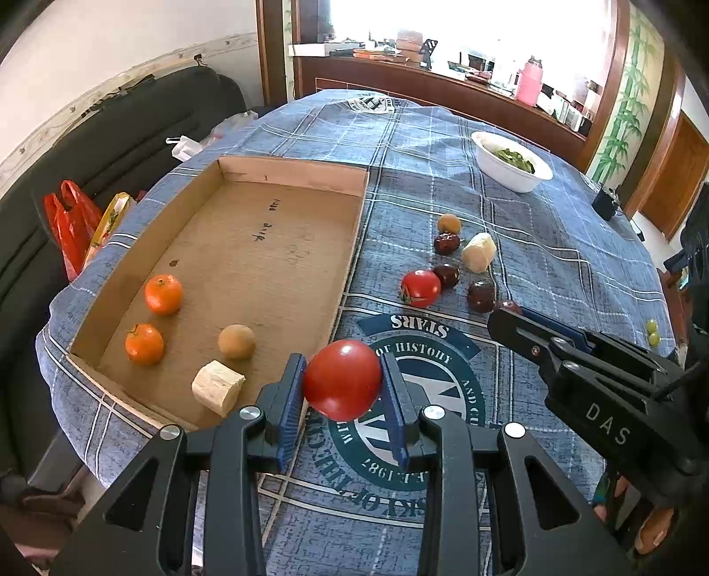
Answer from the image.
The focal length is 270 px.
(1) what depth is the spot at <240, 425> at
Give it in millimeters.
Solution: roughly 71 mm
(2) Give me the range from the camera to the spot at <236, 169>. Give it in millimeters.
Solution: roughly 319 mm
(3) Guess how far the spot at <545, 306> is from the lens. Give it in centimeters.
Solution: roughly 22.9 cm
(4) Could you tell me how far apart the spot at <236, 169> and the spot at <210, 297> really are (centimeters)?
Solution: roughly 19.3 cm
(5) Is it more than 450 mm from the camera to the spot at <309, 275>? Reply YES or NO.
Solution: NO
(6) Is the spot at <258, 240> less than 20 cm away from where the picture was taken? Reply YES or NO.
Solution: NO
